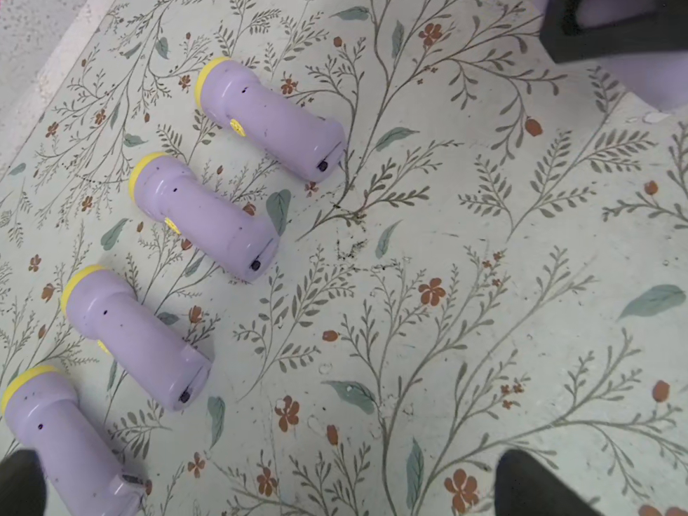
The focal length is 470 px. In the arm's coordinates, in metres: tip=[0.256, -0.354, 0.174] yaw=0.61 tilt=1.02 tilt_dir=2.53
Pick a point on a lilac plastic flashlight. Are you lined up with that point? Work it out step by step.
Lilac plastic flashlight: at (101, 496)
Where the gripper would land if lowered straight down: (447, 460)
Offset right in the image: about -0.197 m
Offset up in the image: about -0.017 m
Image right, in the arm's axes = (cos(yaw), sin(yaw)) = (cos(0.61), sin(0.61)) = (0.820, 0.573)
Image up, in the arm's axes = (-sin(yaw), cos(yaw)) = (-0.573, 0.820)
Move = offset right * image right + offset up * image up = -0.197 * (0.820, 0.573) + (-0.017) * (-0.573, 0.820) = (-0.152, -0.127) m
Target = tip + move = (0.256, -0.354) + (-0.152, -0.127) = (0.104, -0.481) m
Length of the move = sqrt((-0.152)^2 + (-0.127)^2) = 0.198 m
Lined up (within 0.02 m)? 0.198 >= 0.02, so no
